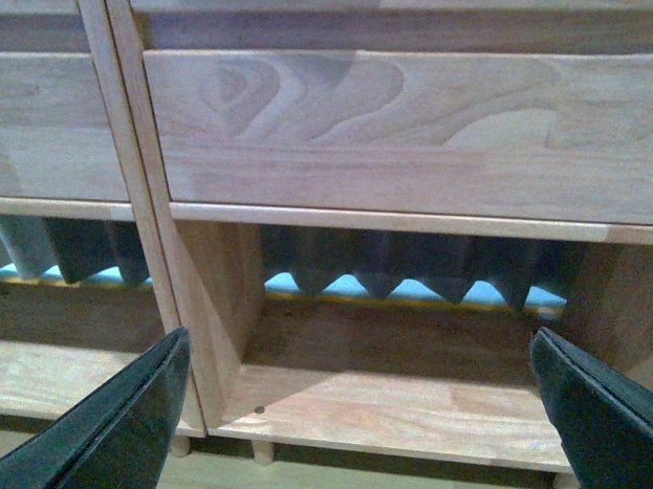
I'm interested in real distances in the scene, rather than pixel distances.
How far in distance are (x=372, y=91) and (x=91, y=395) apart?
0.302 m

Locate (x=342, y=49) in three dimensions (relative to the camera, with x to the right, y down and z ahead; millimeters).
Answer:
(12, -146, 312)

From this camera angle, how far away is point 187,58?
1.084ft

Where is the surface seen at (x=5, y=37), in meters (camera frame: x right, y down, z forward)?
(-0.264, -0.171, 0.342)

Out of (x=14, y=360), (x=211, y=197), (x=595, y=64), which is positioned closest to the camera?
(x=595, y=64)

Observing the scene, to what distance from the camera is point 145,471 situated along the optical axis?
80mm

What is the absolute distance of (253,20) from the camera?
311 mm

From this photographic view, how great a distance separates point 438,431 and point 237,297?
13.92 inches

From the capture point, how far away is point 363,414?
24.16 inches

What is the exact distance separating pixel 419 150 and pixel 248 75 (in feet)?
0.494

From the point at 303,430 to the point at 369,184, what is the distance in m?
0.396

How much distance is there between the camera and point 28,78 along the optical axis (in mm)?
356

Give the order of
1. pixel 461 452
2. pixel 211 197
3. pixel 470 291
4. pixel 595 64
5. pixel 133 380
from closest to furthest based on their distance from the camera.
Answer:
pixel 133 380
pixel 595 64
pixel 211 197
pixel 461 452
pixel 470 291

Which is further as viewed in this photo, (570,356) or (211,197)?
(211,197)

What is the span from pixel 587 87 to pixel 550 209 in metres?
0.105

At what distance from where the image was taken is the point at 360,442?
1.896ft

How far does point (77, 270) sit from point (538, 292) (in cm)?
95.3

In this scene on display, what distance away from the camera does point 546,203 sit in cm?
36.4

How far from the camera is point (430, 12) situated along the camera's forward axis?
0.292 meters

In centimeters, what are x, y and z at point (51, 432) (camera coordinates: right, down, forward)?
(-4.4, 3.1, 6.6)

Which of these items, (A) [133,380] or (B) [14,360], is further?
(B) [14,360]

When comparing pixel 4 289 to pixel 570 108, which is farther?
pixel 4 289

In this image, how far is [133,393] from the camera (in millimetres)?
75
